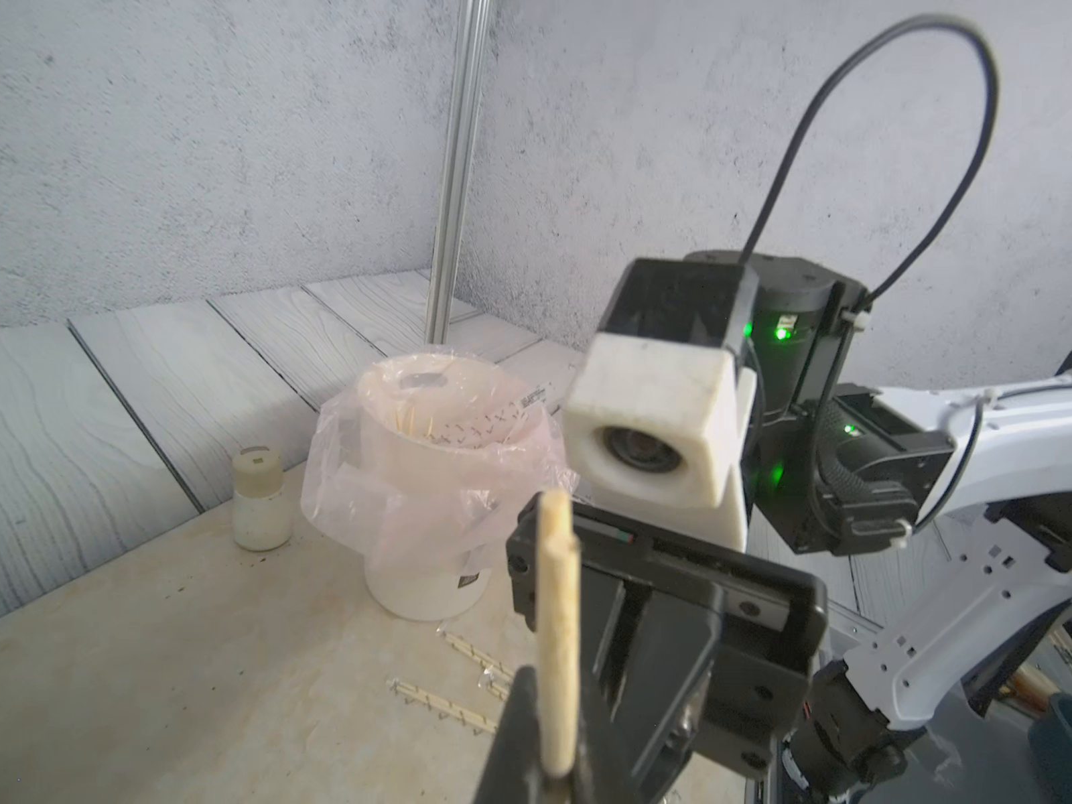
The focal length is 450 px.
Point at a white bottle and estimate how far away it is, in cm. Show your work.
Location: (260, 506)
Opposite edges: (257, 446), (264, 550)
Size in pixels = √((264 - 257)² + (550 - 446)²) = 104 px
Actual size ≈ 11.9 cm
Depth = focal length · actual size / size in pixels = 450 · 11.9 / 104 = 51.5 cm
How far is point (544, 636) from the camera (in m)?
0.066
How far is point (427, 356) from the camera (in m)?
0.524
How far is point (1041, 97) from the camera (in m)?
0.456
